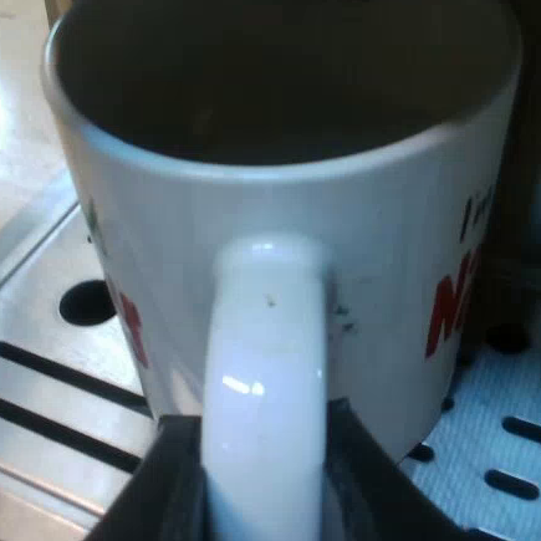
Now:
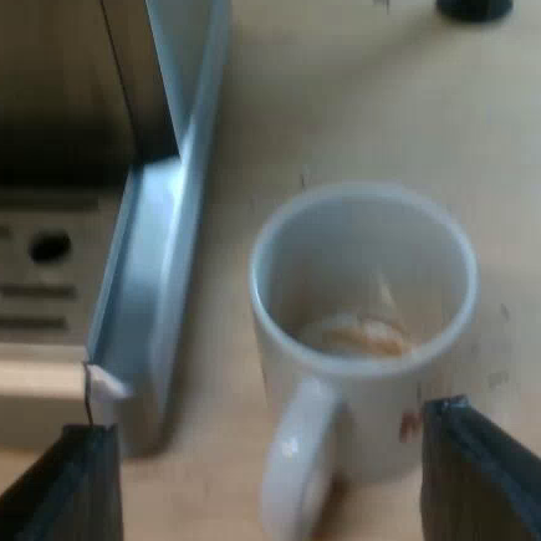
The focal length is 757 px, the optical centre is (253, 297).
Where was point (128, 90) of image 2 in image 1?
out of view
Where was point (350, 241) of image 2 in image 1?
out of view
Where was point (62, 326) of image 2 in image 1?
out of view
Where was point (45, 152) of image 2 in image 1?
out of view
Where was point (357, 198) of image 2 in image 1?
out of view
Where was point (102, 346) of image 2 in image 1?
out of view
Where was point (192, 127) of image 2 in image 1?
out of view
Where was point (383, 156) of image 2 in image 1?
out of view
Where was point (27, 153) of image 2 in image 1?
out of view
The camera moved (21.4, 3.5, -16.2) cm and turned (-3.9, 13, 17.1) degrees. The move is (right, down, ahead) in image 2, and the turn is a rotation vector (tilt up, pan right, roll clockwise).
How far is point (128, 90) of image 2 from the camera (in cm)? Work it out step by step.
Same point in image 1: out of view, so can't triangulate
Depth by eye: about 33.8 cm
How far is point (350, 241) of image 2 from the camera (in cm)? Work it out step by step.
Same point in image 1: out of view, so can't triangulate
Depth by eye: about 31.1 cm
